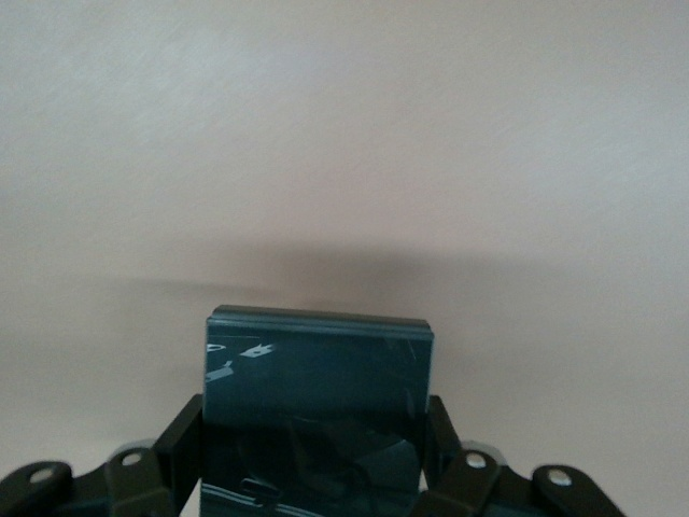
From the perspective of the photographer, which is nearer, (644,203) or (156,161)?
(156,161)

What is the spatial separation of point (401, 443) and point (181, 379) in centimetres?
13.1

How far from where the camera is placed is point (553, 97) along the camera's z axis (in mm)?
218

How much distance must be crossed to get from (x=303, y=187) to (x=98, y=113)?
99 mm

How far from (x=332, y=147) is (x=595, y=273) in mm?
169

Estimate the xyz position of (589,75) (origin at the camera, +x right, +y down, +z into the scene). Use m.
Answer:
(0.128, -0.097, 0.218)

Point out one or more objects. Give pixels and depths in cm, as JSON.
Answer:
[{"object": "phone", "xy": [320, 414], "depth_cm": 13.6}]

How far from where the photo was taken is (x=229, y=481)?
0.450ft

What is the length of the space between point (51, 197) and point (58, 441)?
12.4cm

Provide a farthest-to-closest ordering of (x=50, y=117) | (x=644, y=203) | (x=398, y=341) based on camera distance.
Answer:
(x=644, y=203)
(x=50, y=117)
(x=398, y=341)

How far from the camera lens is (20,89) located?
0.18 meters

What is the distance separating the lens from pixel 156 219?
0.20 m

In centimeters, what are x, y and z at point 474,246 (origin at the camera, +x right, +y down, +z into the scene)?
(6.9, -0.8, 22.7)

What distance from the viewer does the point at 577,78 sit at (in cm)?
21.7

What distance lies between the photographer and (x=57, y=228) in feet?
0.64

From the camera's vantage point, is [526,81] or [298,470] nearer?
[298,470]

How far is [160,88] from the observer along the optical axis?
0.624 ft

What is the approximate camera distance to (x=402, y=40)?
0.661 feet
